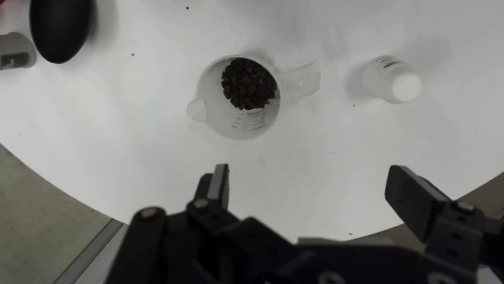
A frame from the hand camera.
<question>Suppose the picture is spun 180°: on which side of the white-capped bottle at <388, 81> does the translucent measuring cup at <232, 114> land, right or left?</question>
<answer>Right.</answer>
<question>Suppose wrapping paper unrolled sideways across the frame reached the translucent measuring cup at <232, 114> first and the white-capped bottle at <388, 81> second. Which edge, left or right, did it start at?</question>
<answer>Left.</answer>
